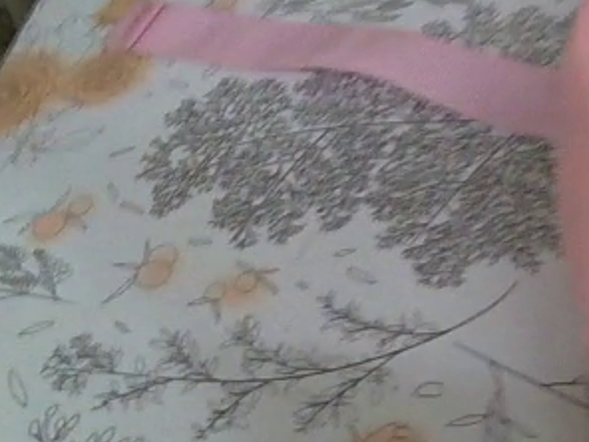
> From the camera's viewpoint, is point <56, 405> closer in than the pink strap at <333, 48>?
yes
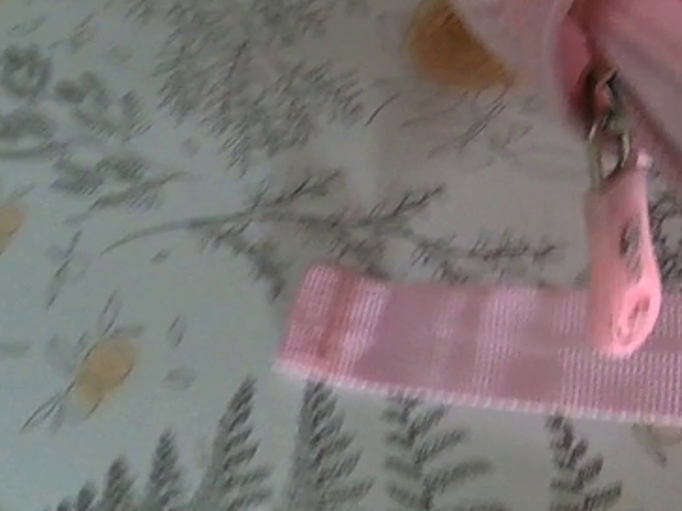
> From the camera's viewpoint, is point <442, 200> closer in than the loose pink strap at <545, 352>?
no
